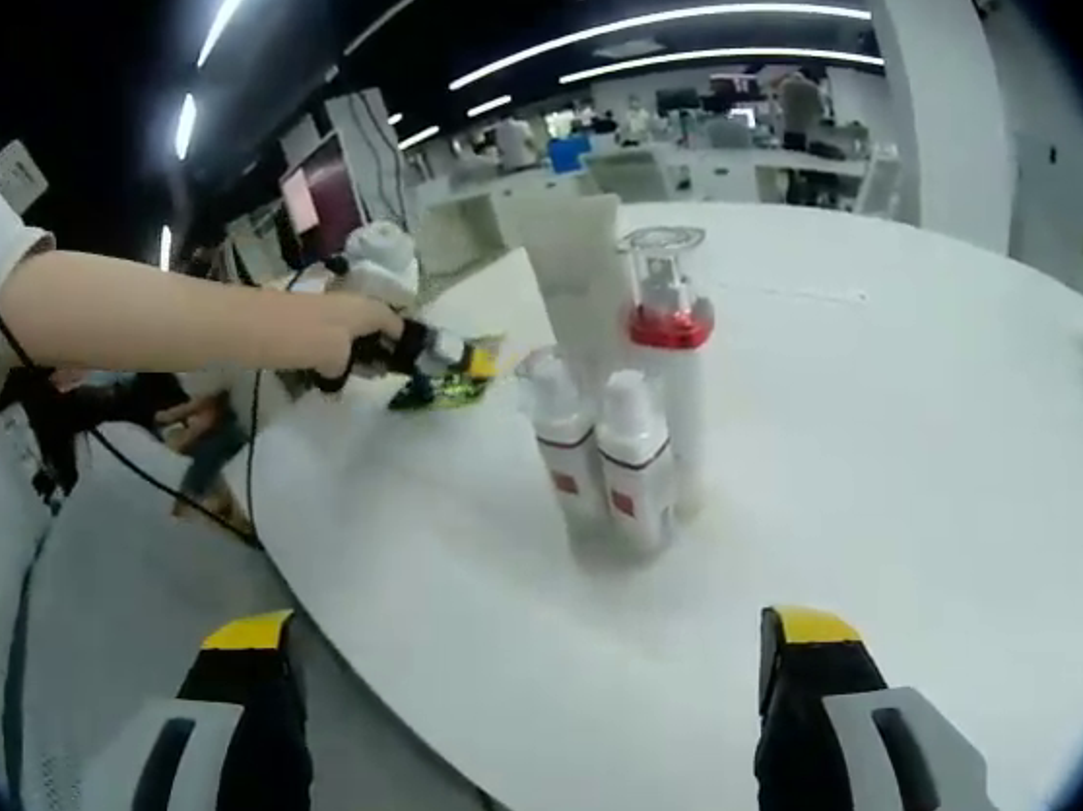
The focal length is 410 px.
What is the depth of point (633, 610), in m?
0.208
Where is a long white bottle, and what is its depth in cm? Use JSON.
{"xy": [635, 439], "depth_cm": 17.5}
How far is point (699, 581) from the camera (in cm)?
20.9
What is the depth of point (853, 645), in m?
0.064
